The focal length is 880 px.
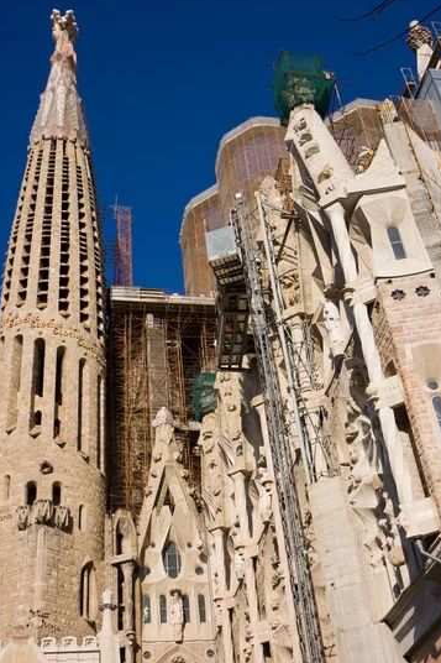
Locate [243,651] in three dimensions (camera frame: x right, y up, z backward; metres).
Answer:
(0.62, -8.42, -23.14)

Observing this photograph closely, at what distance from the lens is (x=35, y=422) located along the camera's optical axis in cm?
2812

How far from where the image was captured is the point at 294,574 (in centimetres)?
1831

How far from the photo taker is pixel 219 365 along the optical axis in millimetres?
25131

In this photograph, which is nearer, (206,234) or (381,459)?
(381,459)

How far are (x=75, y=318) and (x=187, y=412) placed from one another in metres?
7.20

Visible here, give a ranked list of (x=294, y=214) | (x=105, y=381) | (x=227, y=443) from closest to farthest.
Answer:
(x=294, y=214) → (x=227, y=443) → (x=105, y=381)

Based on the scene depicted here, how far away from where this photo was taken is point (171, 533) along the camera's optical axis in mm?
28927

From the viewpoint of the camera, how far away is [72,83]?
135 ft

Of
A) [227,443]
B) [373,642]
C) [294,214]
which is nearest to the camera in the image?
[373,642]

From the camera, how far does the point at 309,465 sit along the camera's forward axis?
1763 centimetres

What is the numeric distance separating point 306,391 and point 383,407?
5465 millimetres

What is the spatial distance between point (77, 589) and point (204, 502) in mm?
5939

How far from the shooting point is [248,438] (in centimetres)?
2484

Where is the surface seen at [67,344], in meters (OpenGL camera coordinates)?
(-5.20, -0.44, -29.94)

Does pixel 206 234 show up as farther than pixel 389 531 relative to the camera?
Yes

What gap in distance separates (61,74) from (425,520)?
3396cm

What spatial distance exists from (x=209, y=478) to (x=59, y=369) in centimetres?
636

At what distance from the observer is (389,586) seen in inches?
574

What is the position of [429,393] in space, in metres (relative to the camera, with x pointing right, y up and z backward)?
(3.16, -0.94, -13.29)

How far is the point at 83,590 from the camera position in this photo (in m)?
25.1

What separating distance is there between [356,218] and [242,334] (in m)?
9.19

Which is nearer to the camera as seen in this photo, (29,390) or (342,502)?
(342,502)
